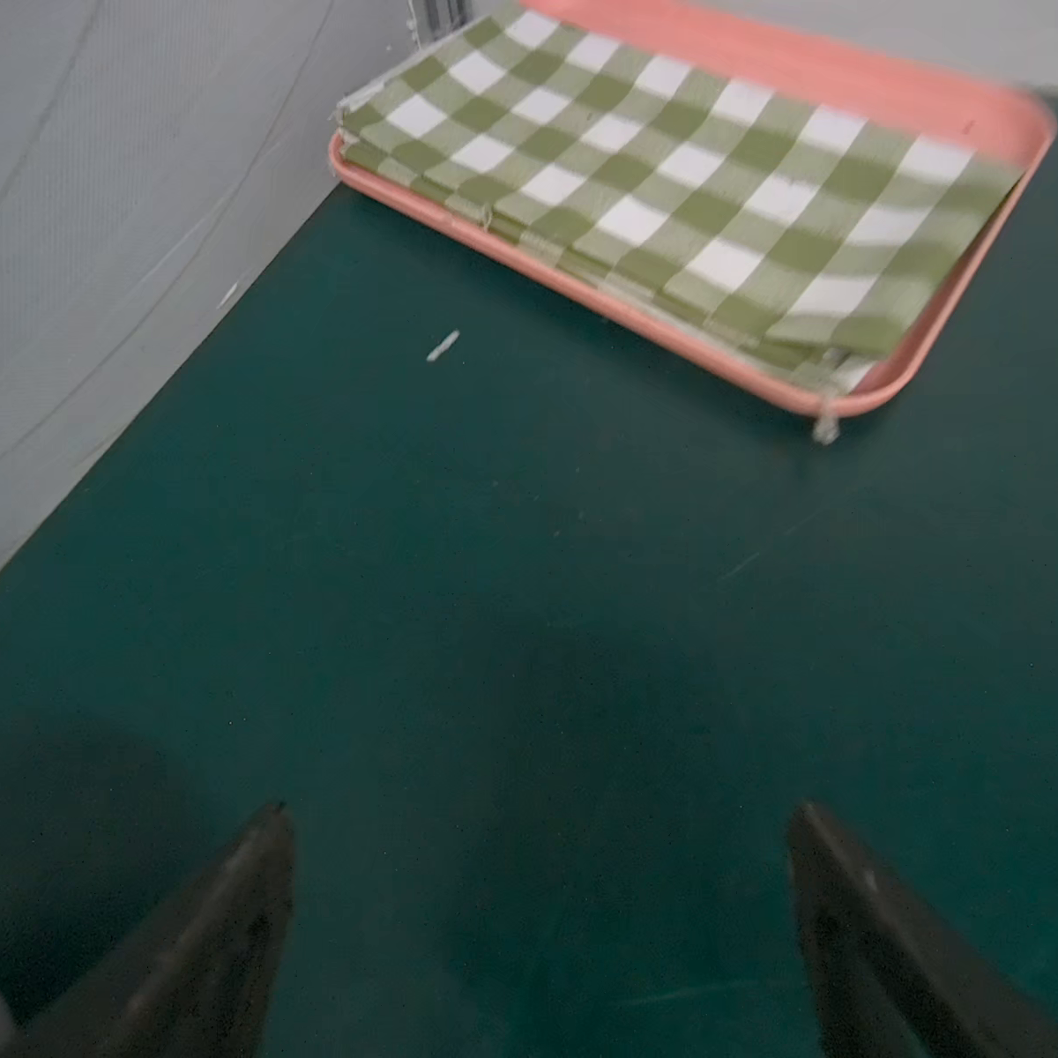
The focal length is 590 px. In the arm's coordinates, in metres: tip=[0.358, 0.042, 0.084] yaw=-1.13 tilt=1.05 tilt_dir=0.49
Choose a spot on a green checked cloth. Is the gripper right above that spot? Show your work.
Green checked cloth: pixel (779, 222)
Spot straight below the gripper: (561, 881)
Gap right in the picture: about 0.097 m
Gap up in the picture: about 0.223 m
Picture right, in the arm's axes = (cos(yaw), sin(yaw)) = (cos(-1.13), sin(-1.13)) = (0.427, -0.904)
Picture up, in the arm's axes = (-sin(yaw), cos(yaw)) = (0.904, 0.427)
Move = gap right * picture right + gap up * picture up = 0.097 * (0.427, -0.904) + 0.223 * (0.904, 0.427) = (0.243, 0.008) m
New position = tip + move = (0.358, 0.042) + (0.243, 0.008) = (0.601, 0.050) m
Length of the move = sqrt(0.243^2 + 0.008^2) = 0.243 m
Lined up (within 0.02 m)? 0.243 >= 0.02, so no
